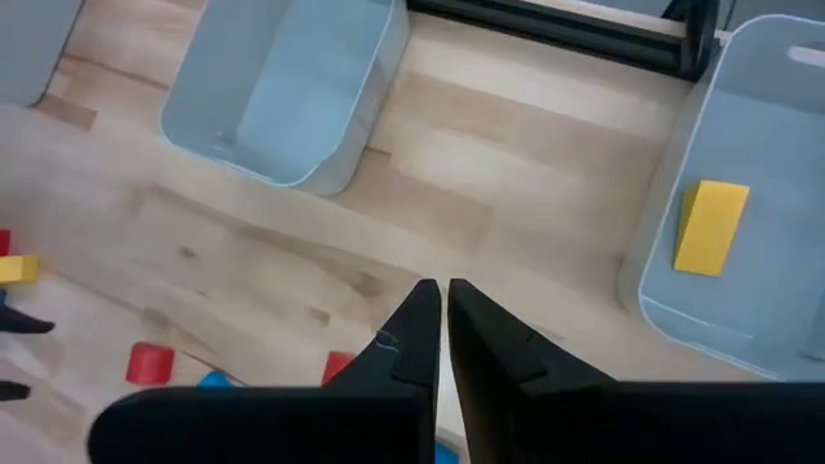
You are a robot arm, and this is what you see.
longest extent of the yellow block at (710, 227) (centimetres) = 7
3D distance between the bin at (774, 322) and the yellow block at (710, 227) (centimetres) = 8
